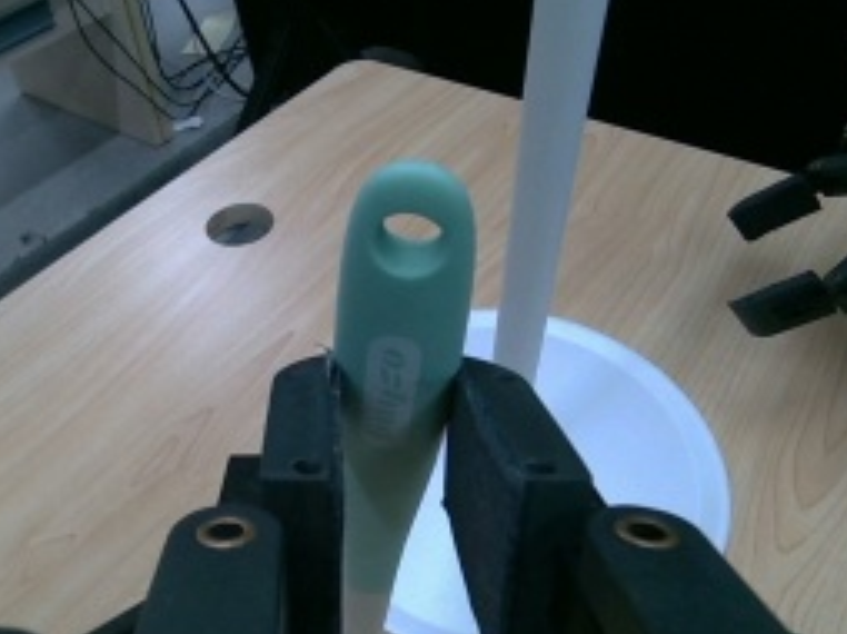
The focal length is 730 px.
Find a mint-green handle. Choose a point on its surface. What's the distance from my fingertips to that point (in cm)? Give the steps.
Where the fingertips would meet: at (382, 425), depth ≈ 11.4 cm
Mint-green handle: at (405, 278), depth ≈ 9.2 cm
Forward = object depth − fingertip depth = 9.2 − 11.4 = -2.2 cm
Right of the fingertips ≈ 0.1 cm
Down from the fingertips ≈ -2.0 cm
Straight-line distance = √(forward² + right² + down²) = √((-2.2)² + 0.1² + (-2.0)²) = 3.0 cm
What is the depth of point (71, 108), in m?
1.84
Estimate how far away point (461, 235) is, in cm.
9.0
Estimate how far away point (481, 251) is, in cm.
47.4
